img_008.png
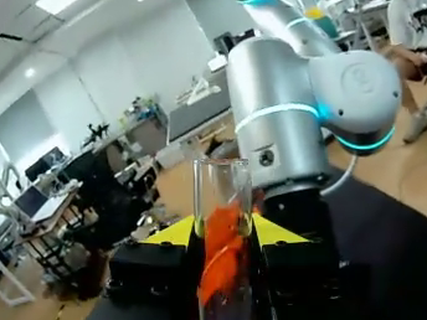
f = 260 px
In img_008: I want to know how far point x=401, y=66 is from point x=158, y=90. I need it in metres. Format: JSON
{"result_m": 4.18}
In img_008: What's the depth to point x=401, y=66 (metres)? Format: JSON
{"result_m": 1.42}
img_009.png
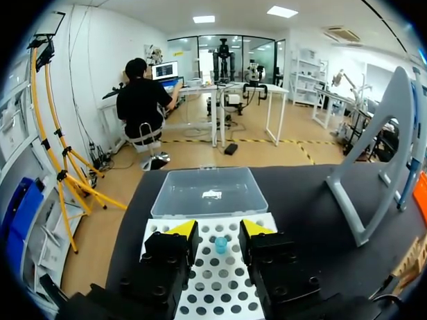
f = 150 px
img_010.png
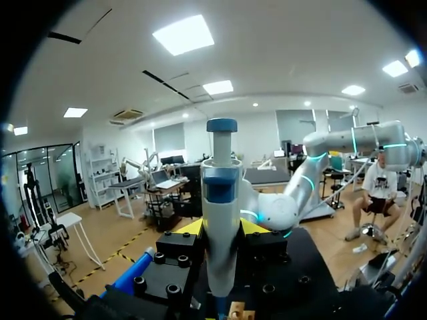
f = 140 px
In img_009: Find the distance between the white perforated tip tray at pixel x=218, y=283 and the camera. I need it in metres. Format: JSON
{"result_m": 0.09}
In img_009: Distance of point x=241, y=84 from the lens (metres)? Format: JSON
{"result_m": 1.53}
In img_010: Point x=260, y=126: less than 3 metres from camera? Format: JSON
{"result": false}
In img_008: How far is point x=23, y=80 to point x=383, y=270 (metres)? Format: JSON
{"result_m": 5.06}
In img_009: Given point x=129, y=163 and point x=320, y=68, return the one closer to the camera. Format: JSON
{"result": "point x=129, y=163"}
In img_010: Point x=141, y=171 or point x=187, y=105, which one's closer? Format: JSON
{"result": "point x=141, y=171"}
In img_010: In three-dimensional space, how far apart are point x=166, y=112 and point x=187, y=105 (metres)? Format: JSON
{"result_m": 0.70}
